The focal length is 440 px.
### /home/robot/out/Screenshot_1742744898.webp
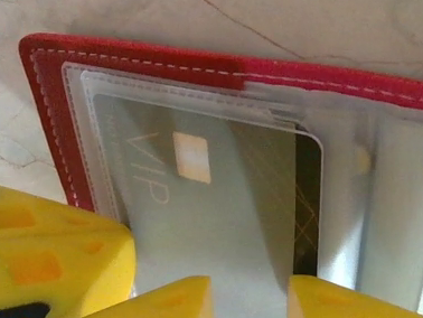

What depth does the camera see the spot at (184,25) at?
approx. 3.5 inches
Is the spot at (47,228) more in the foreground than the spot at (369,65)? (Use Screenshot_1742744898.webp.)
no
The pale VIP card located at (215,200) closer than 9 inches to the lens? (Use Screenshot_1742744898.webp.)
yes
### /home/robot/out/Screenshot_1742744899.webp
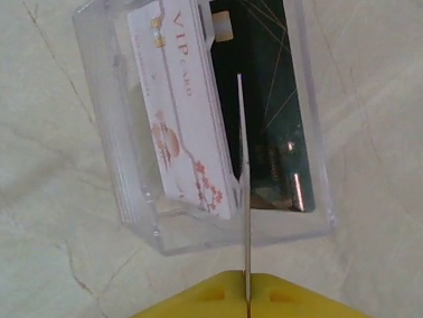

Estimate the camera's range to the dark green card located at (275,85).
approx. 6.2 inches
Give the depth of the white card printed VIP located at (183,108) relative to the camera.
approx. 6.8 inches
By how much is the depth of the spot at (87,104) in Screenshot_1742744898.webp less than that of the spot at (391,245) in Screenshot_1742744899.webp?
5.2 inches
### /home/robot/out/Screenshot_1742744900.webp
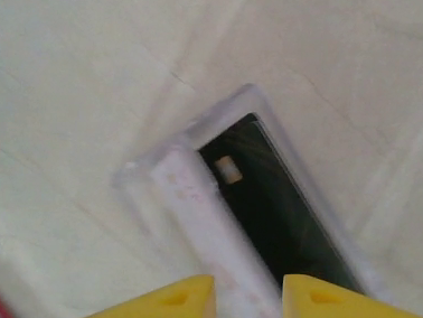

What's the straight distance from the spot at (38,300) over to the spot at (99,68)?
approx. 4.7 inches
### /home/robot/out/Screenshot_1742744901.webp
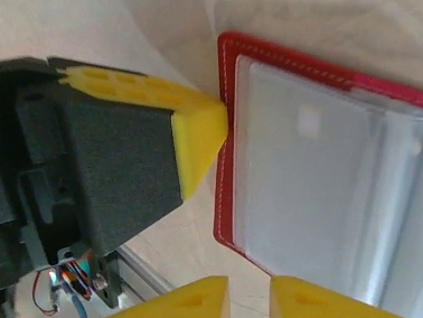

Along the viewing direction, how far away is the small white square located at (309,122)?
approx. 5.7 inches
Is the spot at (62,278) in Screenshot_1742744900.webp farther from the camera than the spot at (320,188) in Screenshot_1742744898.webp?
yes
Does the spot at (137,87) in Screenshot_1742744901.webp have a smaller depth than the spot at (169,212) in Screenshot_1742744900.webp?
yes
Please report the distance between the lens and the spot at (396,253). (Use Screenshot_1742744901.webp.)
approx. 5.5 inches
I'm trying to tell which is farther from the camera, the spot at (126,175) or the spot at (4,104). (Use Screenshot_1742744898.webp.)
the spot at (4,104)
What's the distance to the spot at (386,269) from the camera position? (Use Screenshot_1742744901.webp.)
approx. 5.8 inches
